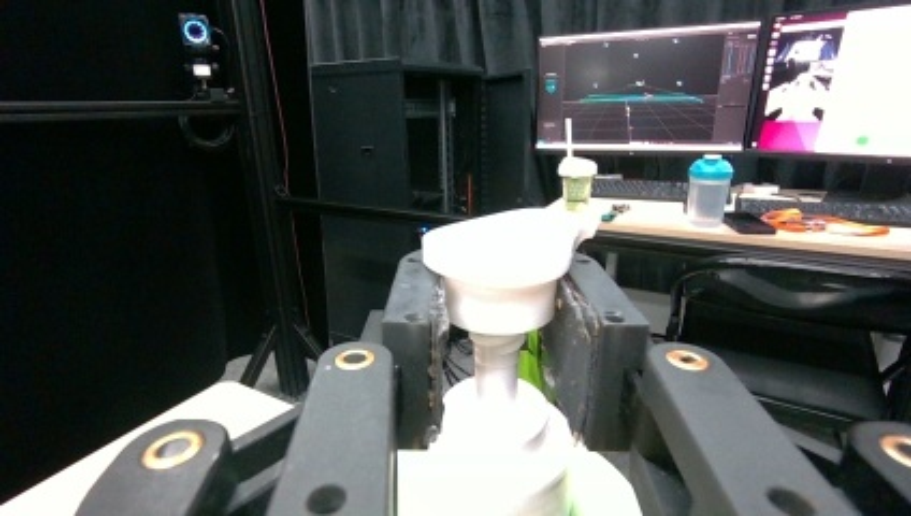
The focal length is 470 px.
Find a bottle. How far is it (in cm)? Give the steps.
Pixel: (710, 168)
Opposite edges: (705, 227), (713, 154)
Size in pixels = sqrt((713 - 705)**2 + (227 - 154)**2) = 73 px
Real size ~ 16.1 cm
Depth = focal length * real size / size in pixels = 470 * 16.1 / 73 = 103.7 cm
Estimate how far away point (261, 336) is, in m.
1.635
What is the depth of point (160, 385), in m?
1.438
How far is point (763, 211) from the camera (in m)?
1.093
